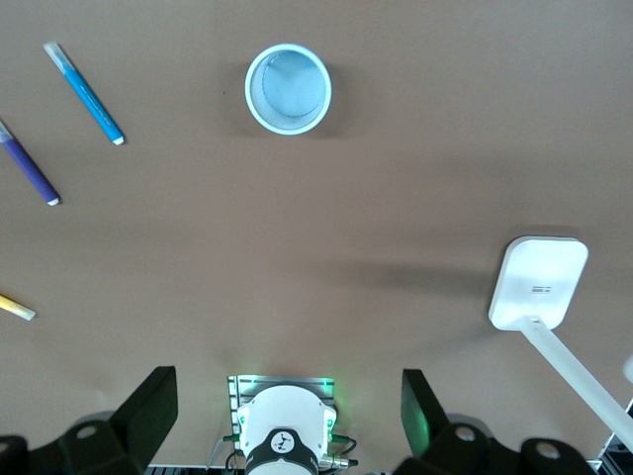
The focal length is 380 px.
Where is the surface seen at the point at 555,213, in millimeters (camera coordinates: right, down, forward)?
(347, -38, 557)

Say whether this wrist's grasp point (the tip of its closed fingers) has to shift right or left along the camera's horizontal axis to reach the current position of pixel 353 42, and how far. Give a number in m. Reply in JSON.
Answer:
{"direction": "right", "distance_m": 0.053}

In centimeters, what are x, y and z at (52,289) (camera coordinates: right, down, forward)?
(-43.2, 8.2, 61.6)

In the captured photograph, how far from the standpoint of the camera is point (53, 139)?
0.513 m

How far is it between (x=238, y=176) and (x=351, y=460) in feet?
1.960

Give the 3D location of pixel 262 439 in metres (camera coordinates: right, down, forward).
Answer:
(-0.091, 0.326, 0.617)

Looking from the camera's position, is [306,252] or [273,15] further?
[306,252]

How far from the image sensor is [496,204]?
0.551 metres

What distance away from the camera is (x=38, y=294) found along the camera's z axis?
620 millimetres

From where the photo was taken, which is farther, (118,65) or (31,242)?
(31,242)

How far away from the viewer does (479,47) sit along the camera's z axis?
1.521 ft

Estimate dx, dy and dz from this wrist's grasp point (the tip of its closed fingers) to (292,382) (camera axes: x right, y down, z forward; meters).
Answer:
(-0.038, 0.205, 0.541)

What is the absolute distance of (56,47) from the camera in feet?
1.523

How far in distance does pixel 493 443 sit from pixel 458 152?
1.549 ft

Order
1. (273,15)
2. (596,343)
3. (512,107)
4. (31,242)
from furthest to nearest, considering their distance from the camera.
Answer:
(596,343)
(31,242)
(512,107)
(273,15)

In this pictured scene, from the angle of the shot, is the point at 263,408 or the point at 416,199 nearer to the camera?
the point at 416,199

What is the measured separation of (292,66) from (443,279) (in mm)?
384

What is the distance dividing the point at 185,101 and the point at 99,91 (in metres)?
0.110

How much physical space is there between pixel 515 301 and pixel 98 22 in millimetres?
692

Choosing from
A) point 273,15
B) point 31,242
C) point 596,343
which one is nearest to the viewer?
point 273,15

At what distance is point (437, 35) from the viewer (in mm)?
458

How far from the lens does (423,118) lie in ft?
1.640

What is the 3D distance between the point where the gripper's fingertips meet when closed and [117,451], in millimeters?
77

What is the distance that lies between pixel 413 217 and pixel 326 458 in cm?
50.8

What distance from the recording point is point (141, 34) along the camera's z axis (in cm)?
45.9

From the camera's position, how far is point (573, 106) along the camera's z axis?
1.617ft

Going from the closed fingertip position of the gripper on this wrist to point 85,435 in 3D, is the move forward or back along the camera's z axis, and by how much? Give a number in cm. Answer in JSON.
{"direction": "back", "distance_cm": 6.1}
